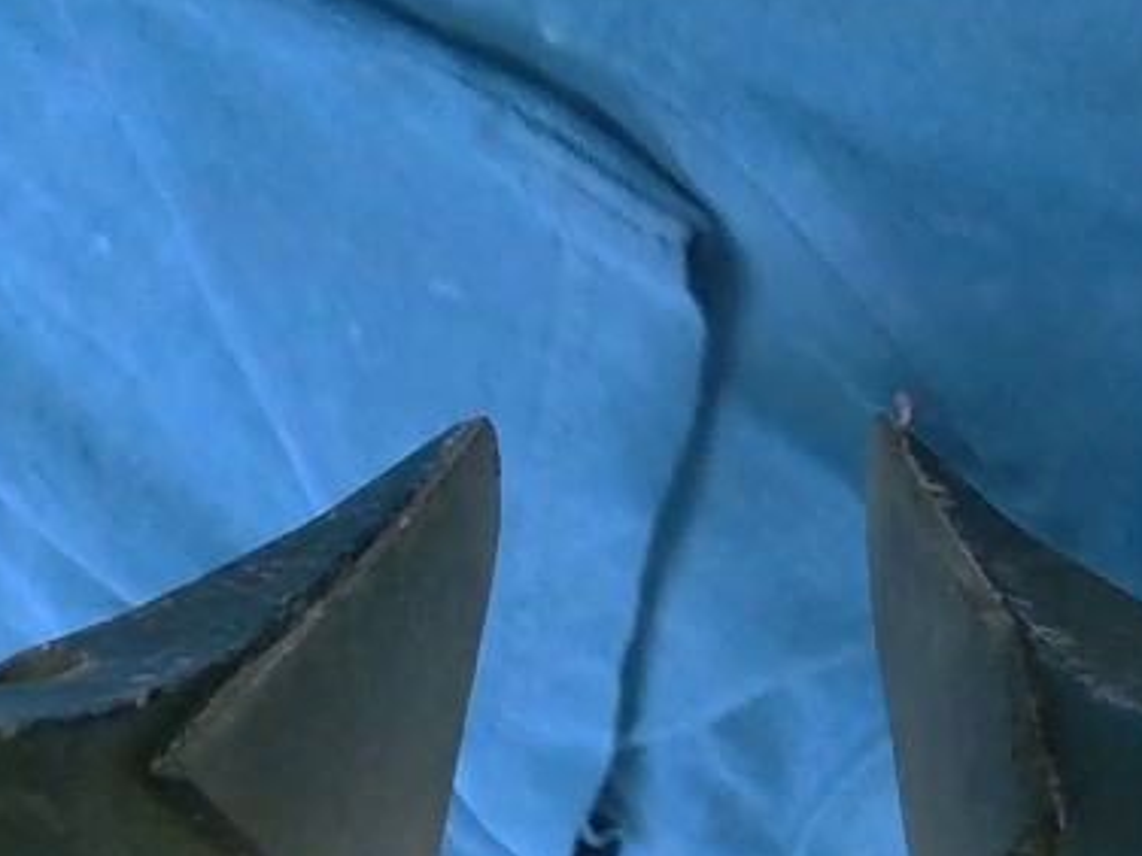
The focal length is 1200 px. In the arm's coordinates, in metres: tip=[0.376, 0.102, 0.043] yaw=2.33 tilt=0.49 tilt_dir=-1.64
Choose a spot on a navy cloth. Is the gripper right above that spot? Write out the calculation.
Navy cloth: pixel (314, 22)
Where the gripper would land: (743, 353)
Error right in the image ≈ -0.058 m
Error up in the image ≈ 0.044 m
Image right, in the arm's axes = (cos(yaw), sin(yaw)) = (cos(2.33), sin(2.33)) = (-0.688, 0.725)
Image up, in the arm's axes = (-sin(yaw), cos(yaw)) = (-0.725, -0.688)
Move = error right × image right + error up × image up = -0.058 × (-0.688, 0.725) + 0.044 × (-0.725, -0.688) = (0.008, -0.072) m
Target = tip + move = (0.376, 0.102) + (0.008, -0.072) = (0.384, 0.030) m
Distance to move = √(0.008² + (-0.072)²) = 0.072 m
Lined up (within 0.02 m)? 0.072 ≥ 0.02, so no
